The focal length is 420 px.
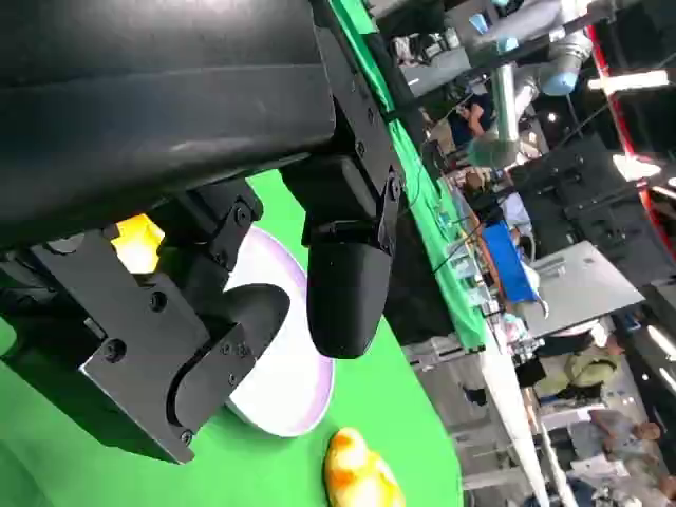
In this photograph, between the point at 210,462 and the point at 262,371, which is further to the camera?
the point at 262,371

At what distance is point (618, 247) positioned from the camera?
6.717ft

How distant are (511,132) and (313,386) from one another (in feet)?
4.717

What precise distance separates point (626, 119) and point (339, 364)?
5565 millimetres

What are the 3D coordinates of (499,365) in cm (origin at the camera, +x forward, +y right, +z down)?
(123.3, 46.2, 33.1)

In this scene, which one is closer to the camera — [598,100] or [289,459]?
[289,459]

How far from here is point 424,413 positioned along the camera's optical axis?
2.314 feet

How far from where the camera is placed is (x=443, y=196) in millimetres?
1389

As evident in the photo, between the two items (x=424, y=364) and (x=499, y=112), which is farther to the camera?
(x=499, y=112)

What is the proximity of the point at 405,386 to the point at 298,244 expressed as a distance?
0.312m

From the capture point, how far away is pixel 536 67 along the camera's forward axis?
1682 mm

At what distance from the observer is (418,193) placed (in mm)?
1077

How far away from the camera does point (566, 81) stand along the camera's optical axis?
162.4 cm

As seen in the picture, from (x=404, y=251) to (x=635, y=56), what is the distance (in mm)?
4489

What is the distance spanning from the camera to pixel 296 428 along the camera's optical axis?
1.165 feet

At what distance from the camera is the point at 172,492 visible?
0.249 metres

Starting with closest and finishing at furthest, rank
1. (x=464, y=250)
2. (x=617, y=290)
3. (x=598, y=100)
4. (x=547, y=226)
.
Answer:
(x=464, y=250)
(x=617, y=290)
(x=547, y=226)
(x=598, y=100)

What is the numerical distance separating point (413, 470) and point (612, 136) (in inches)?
216.42

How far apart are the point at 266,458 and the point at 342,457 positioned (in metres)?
0.096

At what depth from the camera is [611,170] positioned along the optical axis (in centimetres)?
212.0

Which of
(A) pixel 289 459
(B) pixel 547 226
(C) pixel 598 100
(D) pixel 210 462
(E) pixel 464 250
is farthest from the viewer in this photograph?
(C) pixel 598 100

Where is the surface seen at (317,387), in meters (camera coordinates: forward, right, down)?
(0.416, -0.026, 0.132)

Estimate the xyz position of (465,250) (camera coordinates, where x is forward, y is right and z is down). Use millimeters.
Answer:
(1104, 322, -11)
